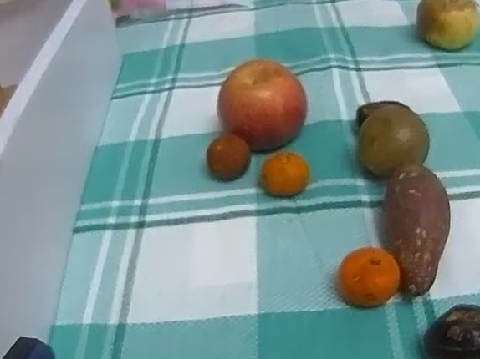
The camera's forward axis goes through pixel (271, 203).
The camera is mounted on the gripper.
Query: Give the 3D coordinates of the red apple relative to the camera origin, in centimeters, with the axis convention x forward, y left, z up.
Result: (35.4, 0.3, 6.6)
